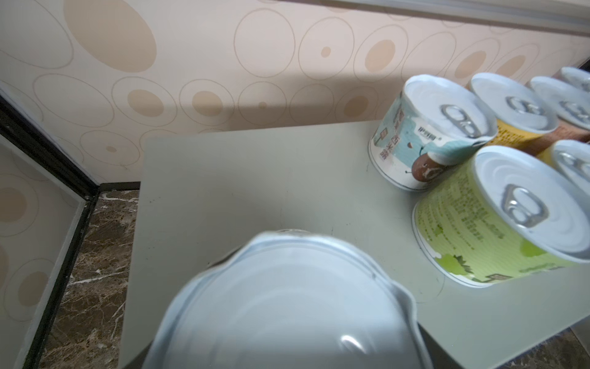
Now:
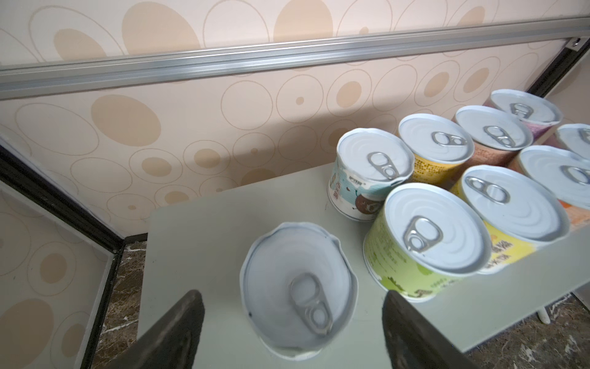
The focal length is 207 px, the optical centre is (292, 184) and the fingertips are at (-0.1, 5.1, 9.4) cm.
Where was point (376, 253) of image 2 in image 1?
[443, 226]
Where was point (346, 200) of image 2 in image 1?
[401, 161]
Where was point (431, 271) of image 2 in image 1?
[543, 252]
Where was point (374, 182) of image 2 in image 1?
[455, 138]
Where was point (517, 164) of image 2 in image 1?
out of view
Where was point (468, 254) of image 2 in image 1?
[580, 237]
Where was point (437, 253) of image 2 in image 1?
[545, 231]
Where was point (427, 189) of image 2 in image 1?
[520, 156]
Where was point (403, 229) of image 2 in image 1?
[499, 198]
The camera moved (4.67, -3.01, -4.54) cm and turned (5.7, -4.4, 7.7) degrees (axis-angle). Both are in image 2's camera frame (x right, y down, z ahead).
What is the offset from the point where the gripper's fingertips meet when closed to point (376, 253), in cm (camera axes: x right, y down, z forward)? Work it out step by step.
In image 1: (443, 226)
Lens distortion: small
Without the rotation = (443, 226) rotated by (-5.7, 4.4, -7.7) degrees = (479, 228)
Parallax in x = 479 - 376 = 103 px
Pixels from centre = 479 - 292 = 187 px
Depth = (focal length × move right - pixels from centre × move ahead) / parallax = (207 × 4.67 - 187 × (-4.54)) / 103 = (966.69 - (-848.98)) / 103 = 1815.67 / 103 = 17.6 cm
Right of the camera ≈ 7.2 cm
Down from the camera ≈ 5.6 cm
From the fingertips = (right, down, depth) - fingertips = (7.2, 5.6, 17.6) - (-0.1, 5.1, 9.4) = (7.3, 0.5, 8.2) cm
Would closing now pinch that exact spot? no
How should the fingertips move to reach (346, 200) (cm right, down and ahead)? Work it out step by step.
In image 1: (401, 161)
Lens distortion: small
Without the rotation = (401, 161) rotated by (-5.7, 4.4, -7.7) degrees = (418, 165)
Parallax in x = 418 - 346 = 72 px
Pixels from centre = 418 - 292 = 126 px
Depth = (focal length × move right - pixels from centre × move ahead) / parallax = (207 × 4.67 - 126 × (-4.54)) / 72 = (966.69 - (-572.04)) / 72 = 1538.73 / 72 = 21.4 cm
Right of the camera = (x - centre x) × depth / focal length = (346 - 292) × 21.4 / 207 = 5.6 cm
Down from the camera = (y - centre y) × depth / focal length = (200 - 184) × 21.4 / 207 = 1.7 cm
From the fingertips = (right, down, depth) - fingertips = (5.6, 1.7, 21.4) - (-0.1, 5.1, 9.4) = (5.7, -3.4, 12.0) cm
Would closing now pinch that exact spot? no
